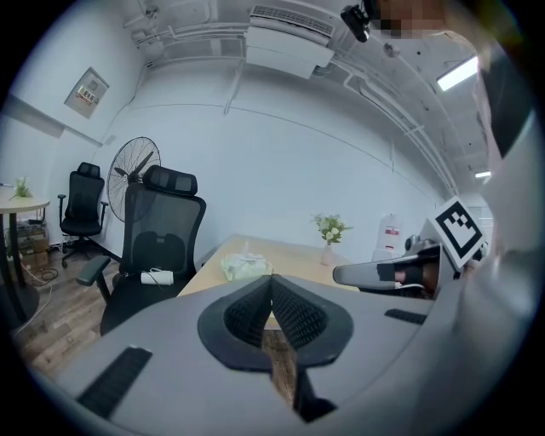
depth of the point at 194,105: 113.4 centimeters
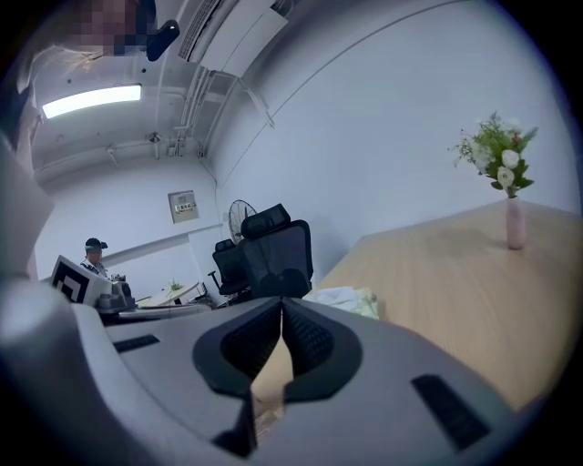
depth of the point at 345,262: 57.2 centimeters
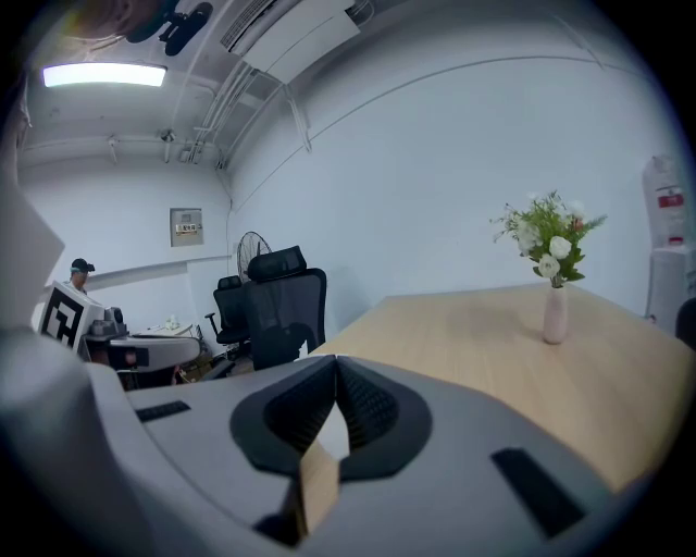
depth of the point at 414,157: 78.2 centimeters
